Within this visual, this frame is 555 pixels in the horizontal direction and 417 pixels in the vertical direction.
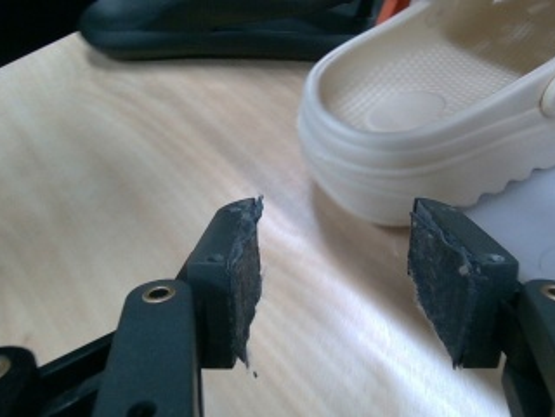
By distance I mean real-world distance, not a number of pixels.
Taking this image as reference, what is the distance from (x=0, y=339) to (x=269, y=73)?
22.3 centimetres

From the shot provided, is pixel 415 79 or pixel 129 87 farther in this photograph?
pixel 129 87

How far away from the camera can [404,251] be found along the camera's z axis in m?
0.18

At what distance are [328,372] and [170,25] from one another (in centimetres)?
25.5

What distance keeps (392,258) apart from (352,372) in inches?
2.19

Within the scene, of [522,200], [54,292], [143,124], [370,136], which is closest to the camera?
[370,136]

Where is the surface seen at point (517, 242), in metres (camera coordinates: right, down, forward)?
(0.108, 0.015, 0.162)

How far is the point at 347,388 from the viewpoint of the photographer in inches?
5.86

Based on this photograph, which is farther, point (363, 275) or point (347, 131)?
point (363, 275)

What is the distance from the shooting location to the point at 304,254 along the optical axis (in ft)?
0.61

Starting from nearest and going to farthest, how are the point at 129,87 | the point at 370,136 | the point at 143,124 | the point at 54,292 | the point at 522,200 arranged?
the point at 370,136, the point at 522,200, the point at 54,292, the point at 143,124, the point at 129,87

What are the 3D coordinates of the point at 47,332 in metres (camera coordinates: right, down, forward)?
(-0.110, 0.060, 0.188)

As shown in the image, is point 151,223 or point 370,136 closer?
point 370,136

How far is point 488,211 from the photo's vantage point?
0.568 feet

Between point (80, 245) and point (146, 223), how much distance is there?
0.123 feet

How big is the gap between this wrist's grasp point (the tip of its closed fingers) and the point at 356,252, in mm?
75

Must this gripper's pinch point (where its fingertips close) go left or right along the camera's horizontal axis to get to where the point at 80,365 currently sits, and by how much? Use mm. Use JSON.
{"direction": "left", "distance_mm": 50}

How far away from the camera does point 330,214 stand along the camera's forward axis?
197mm

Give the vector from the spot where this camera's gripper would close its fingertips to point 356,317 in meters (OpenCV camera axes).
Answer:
(0.018, 0.041, 0.053)

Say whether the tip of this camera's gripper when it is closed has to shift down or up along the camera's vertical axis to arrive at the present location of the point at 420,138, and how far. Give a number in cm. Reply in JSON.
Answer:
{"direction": "up", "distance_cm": 3.2}

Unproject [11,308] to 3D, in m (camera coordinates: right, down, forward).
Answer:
(-0.134, 0.051, 0.200)

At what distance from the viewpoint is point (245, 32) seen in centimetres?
26.8

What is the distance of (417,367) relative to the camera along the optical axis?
14.8cm

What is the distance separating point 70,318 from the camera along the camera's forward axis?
0.19m

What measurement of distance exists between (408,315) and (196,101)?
0.20m

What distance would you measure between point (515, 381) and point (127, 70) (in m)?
0.33

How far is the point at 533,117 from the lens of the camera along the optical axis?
5.54 inches
